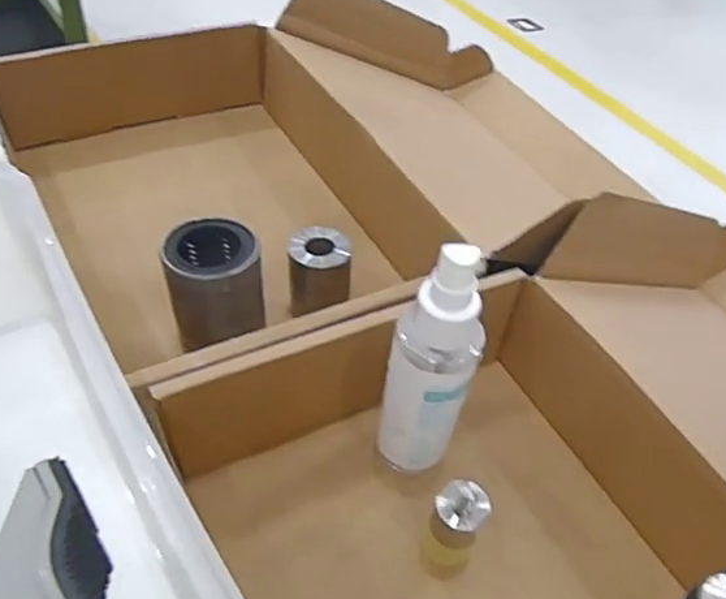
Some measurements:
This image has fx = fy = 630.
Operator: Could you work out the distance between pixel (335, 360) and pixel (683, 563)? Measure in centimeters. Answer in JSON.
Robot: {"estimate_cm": 21.1}
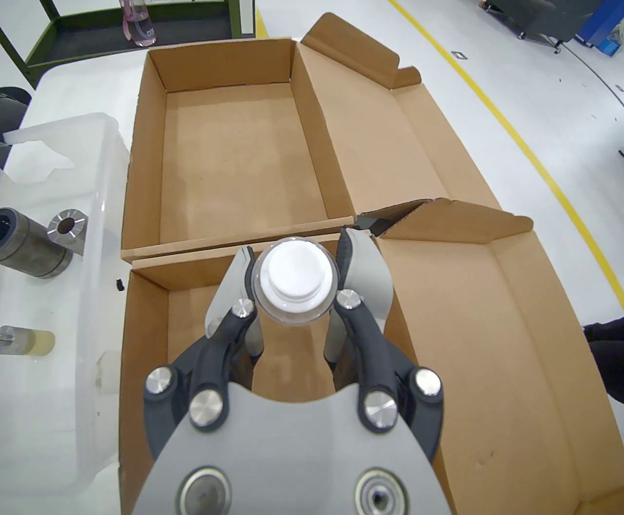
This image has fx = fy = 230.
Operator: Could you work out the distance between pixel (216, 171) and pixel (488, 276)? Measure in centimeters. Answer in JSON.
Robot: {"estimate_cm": 37.1}
